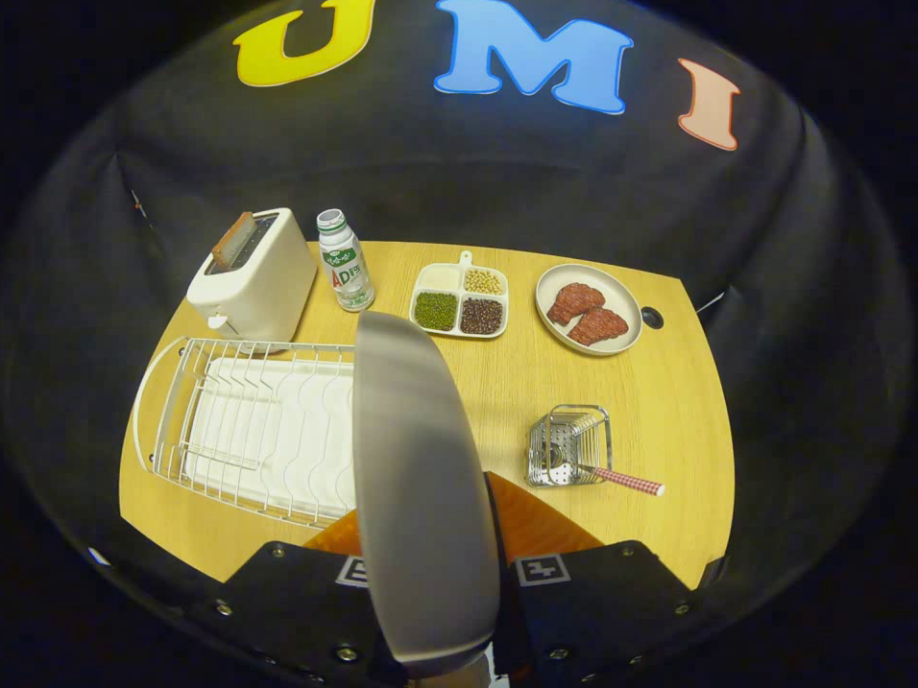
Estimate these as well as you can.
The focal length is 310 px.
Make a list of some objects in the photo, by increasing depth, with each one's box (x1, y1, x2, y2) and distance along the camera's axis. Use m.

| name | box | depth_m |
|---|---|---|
| bread slice | [211, 211, 255, 271] | 0.330 |
| white toaster | [186, 208, 317, 343] | 0.356 |
| white dish rack | [133, 338, 355, 528] | 0.377 |
| metal wire basket | [527, 404, 613, 486] | 0.383 |
| white bottle | [317, 208, 374, 312] | 0.388 |
| brown meat piece | [568, 307, 629, 346] | 0.489 |
| brown meat piece | [547, 283, 606, 325] | 0.515 |
| white round plate | [535, 264, 642, 356] | 0.531 |
| white divided tray | [409, 250, 509, 339] | 0.535 |

